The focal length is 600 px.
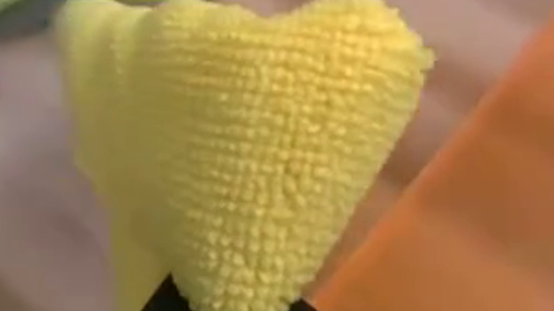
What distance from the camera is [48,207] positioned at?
26.9 centimetres

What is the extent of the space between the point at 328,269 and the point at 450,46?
10.8 cm

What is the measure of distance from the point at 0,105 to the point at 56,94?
0.030 m

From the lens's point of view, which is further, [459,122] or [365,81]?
[459,122]

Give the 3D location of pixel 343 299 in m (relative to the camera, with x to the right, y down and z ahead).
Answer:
(0.026, 0.060, 0.256)

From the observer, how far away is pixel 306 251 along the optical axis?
0.282ft

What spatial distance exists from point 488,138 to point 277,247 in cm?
20.1

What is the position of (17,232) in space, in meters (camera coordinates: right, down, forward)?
(-0.124, 0.037, 0.267)

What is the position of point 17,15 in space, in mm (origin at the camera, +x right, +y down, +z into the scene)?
(-130, -71, 284)

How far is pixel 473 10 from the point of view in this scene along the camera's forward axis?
0.275 meters

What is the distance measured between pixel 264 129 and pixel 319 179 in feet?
0.034

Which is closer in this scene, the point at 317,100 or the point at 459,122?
the point at 317,100

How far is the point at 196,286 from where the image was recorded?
3.34 inches

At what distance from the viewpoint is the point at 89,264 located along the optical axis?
263 millimetres

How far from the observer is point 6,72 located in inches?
11.13

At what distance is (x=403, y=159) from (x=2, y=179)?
0.186 metres

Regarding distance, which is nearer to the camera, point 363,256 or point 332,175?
point 332,175

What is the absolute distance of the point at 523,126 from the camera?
26.5cm

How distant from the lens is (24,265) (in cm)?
26.4

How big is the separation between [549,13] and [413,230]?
106mm

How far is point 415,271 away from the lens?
25.6cm
